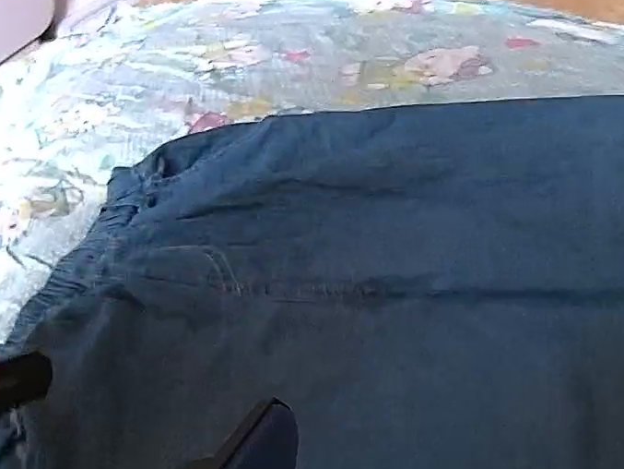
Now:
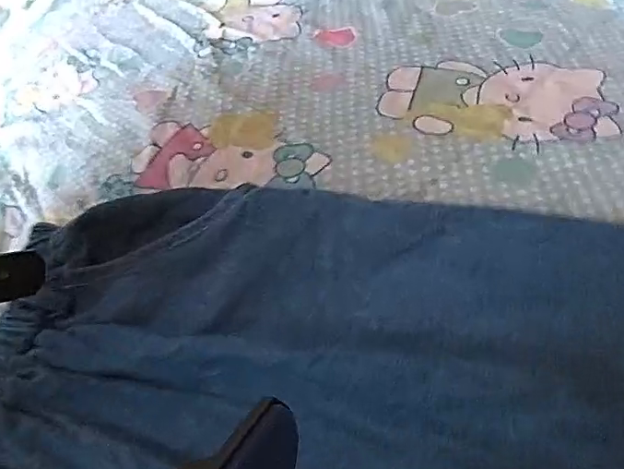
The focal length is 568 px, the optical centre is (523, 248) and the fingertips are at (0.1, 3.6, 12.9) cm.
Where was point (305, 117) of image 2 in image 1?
[292, 96]
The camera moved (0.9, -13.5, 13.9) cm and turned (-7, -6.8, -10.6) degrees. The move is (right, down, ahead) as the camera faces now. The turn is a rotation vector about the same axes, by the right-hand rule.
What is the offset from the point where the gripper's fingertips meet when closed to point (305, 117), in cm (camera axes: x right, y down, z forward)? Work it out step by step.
In image 1: (292, 96)
Lens distortion: too large to triangulate
Estimated depth ≈ 28.7 cm
Right of the camera ≈ -11.8 cm
Down from the camera ≈ -7.1 cm
From the fingertips = (right, down, depth) - fingertips = (-11.8, -7.1, 28.7) - (0.1, 3.6, 12.9) = (-11.9, -10.7, 15.8) cm
Is that point where the fingertips would close? no
